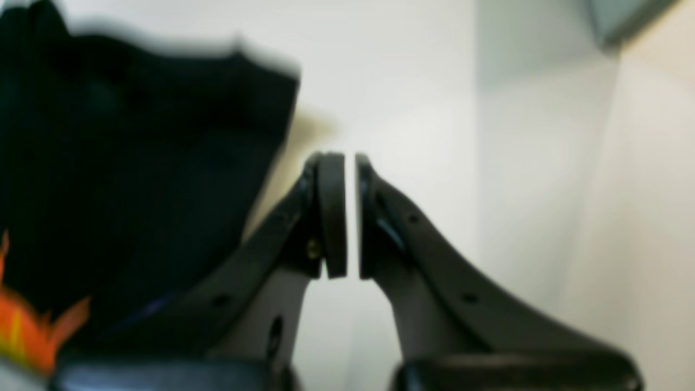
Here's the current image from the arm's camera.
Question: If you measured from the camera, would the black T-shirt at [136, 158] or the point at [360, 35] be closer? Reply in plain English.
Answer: That would be the black T-shirt at [136, 158].

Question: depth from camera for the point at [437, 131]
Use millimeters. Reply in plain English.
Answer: About 235 mm.

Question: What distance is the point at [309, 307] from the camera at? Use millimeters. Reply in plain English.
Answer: That's 188 mm.

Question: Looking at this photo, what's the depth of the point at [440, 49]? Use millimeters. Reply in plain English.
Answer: Close to 258 mm.

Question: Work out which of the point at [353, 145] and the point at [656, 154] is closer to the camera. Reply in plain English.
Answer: The closer one is the point at [353, 145].

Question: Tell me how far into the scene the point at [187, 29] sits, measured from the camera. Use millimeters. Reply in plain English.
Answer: 231 mm or so.

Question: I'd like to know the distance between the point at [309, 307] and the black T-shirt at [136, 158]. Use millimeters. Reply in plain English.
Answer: Somewhere around 148 mm.

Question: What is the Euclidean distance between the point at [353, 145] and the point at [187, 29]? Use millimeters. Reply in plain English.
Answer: I'd say 160 mm.

